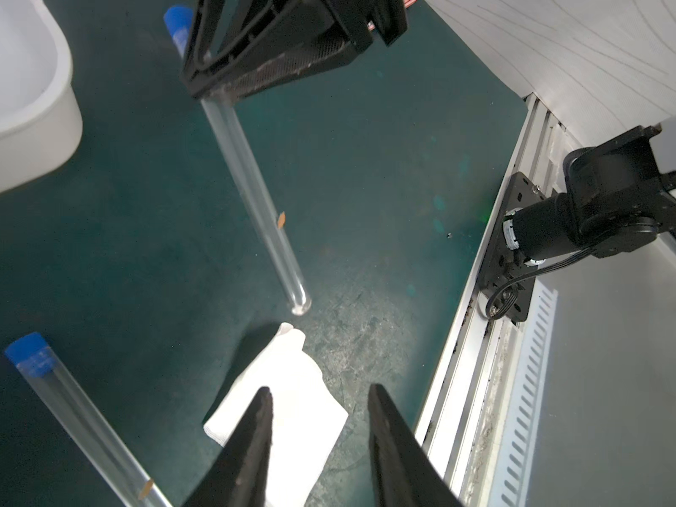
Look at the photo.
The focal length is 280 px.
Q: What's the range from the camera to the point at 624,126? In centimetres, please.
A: 50.9 centimetres
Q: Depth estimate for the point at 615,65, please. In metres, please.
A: 0.457 metres
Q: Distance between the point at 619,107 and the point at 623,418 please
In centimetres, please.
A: 44.5 centimetres
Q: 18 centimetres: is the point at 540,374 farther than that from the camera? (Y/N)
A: Y
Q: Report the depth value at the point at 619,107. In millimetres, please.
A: 494 millimetres
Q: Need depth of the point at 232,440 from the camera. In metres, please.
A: 0.071 metres
